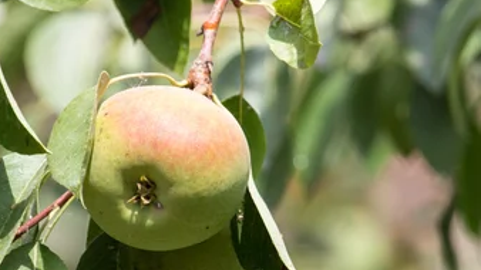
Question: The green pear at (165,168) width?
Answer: About 6.1 centimeters

